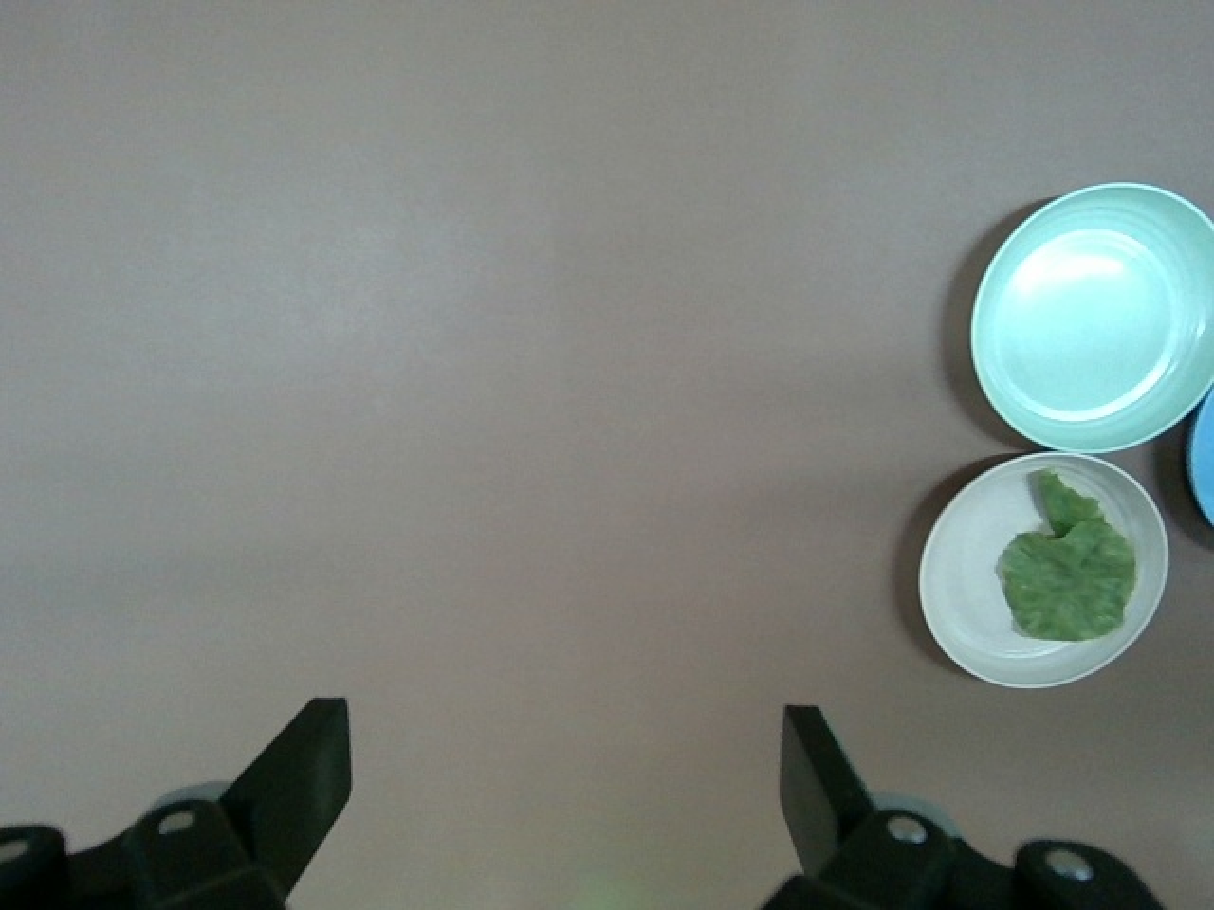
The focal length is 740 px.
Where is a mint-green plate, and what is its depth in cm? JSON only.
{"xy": [1093, 308], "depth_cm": 55.9}
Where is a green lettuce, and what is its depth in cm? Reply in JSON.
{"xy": [1068, 579], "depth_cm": 59.5}
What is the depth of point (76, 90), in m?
0.532
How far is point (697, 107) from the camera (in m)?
0.536
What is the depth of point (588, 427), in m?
0.581
